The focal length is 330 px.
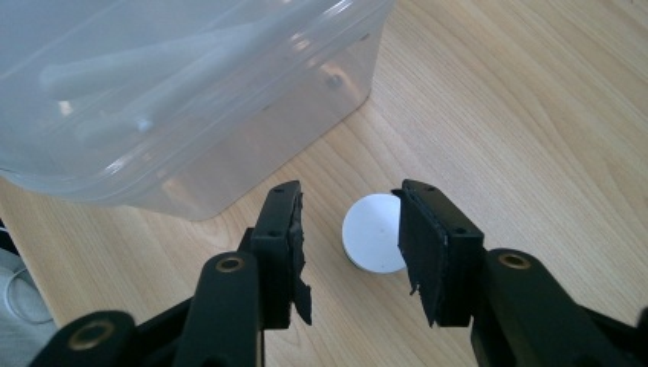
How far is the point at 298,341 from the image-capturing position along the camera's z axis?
20.4 cm

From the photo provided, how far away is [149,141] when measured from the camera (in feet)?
0.40

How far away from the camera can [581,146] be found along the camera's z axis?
0.23 m

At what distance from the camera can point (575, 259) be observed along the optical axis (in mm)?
208

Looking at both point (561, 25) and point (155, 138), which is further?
point (561, 25)

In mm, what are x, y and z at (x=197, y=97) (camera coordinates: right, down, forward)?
(-46, -32, 121)

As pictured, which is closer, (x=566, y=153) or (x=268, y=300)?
(x=268, y=300)

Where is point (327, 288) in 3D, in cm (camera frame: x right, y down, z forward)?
(0.3, 6.6, 21.1)

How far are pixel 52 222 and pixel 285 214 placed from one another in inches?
9.19

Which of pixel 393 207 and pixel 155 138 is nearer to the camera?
pixel 155 138

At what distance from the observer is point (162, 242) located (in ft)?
0.73

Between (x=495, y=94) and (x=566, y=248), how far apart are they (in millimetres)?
114

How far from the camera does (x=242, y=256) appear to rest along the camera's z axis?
0.233 feet

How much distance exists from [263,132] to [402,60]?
0.13m

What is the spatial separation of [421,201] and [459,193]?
0.15 meters

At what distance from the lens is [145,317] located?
0.21 metres

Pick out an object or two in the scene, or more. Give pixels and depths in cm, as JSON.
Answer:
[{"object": "box", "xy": [176, 98], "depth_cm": 11.7}, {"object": "white cap", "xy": [370, 233], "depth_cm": 16.5}]

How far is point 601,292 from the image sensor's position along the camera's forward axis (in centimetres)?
20.3
